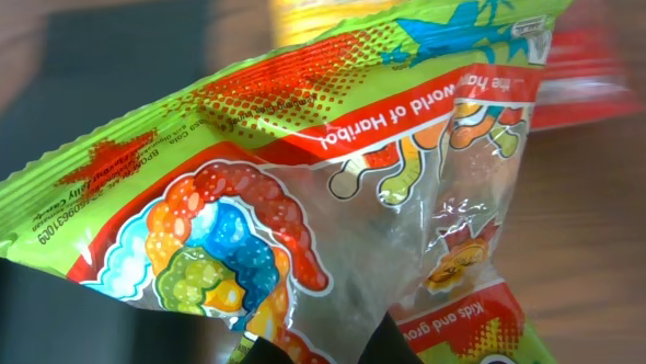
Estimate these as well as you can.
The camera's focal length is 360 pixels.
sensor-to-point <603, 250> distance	253mm
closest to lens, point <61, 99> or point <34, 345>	point <34, 345>
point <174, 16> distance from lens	356mm
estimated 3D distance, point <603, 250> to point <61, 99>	489mm
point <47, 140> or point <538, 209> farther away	point <47, 140>
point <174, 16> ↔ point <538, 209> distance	375mm
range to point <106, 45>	363mm
